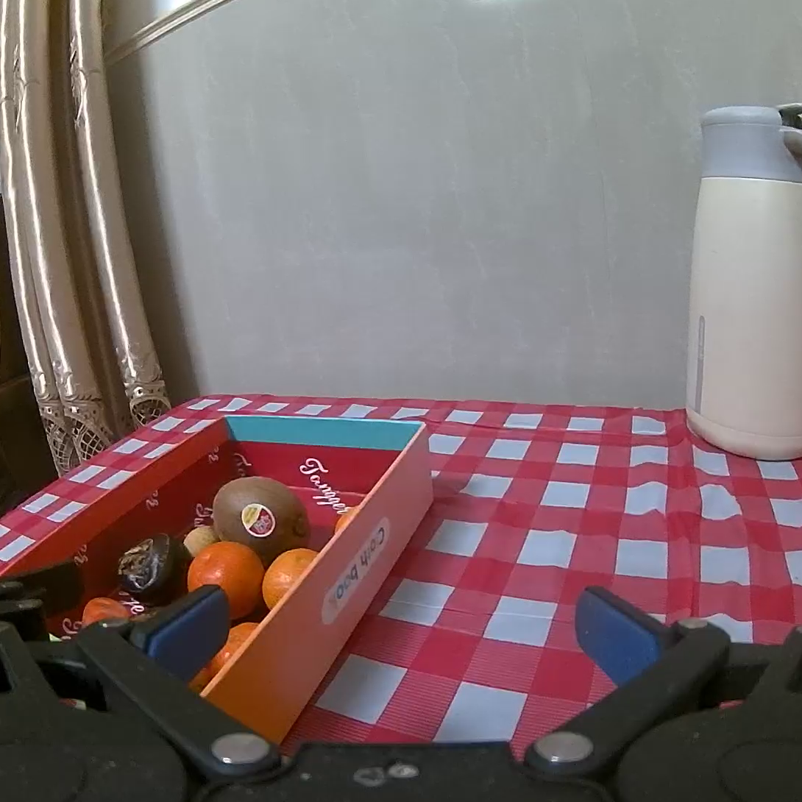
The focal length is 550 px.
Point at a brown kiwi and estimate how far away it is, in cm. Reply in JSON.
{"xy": [256, 512], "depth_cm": 29.4}
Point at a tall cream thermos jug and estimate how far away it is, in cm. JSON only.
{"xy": [779, 236], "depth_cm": 28.7}
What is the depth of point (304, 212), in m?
0.578
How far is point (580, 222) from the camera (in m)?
0.468
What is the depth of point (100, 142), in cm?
55.7
